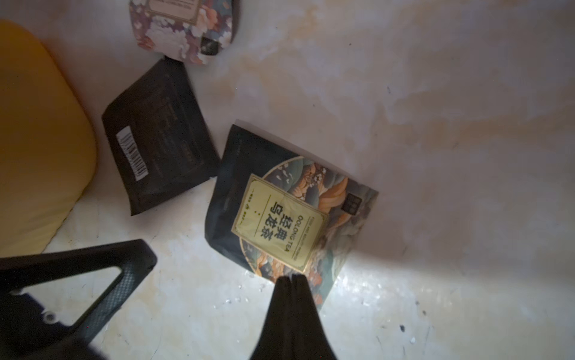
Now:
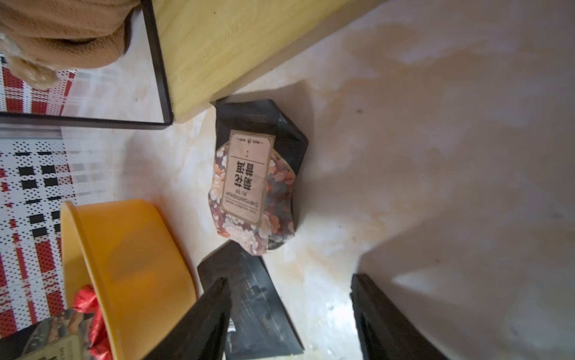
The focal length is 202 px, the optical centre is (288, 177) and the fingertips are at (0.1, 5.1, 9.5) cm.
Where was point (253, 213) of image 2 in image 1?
[188, 9]
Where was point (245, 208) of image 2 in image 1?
[178, 4]
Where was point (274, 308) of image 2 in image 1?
[192, 121]
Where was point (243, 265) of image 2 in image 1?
[167, 89]
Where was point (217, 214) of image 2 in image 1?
[140, 20]
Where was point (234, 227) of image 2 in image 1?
[161, 30]
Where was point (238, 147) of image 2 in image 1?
out of view
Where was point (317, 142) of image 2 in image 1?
out of view
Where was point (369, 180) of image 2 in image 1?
out of view
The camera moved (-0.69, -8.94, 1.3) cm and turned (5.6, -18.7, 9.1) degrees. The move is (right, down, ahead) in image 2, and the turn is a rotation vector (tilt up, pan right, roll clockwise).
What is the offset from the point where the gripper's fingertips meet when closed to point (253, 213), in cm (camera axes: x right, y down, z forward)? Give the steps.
In image 1: (188, 9)
Lens distortion: small, but non-square pixels can throw off triangulation
Estimated depth ≈ 12.1 cm
Right of the camera ≈ -2.1 cm
Down from the camera ≈ 2.0 cm
Offset = (right, down, depth) − fingertips = (-2.1, 2.0, 12.1) − (0.1, 5.1, 9.5) = (-2.2, -3.1, 2.6) cm
Would closing now pinch that exact spot? no
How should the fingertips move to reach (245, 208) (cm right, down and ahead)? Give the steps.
In image 1: (178, 4)
Lens distortion: small, but non-square pixels can throw off triangulation
Estimated depth ≈ 12.5 cm
Right of the camera ≈ -2.7 cm
Down from the camera ≈ 1.7 cm
Offset = (right, down, depth) − fingertips = (-2.7, 1.7, 12.5) − (0.1, 5.1, 9.5) = (-2.8, -3.4, 3.0) cm
Would closing now pinch that exact spot? no
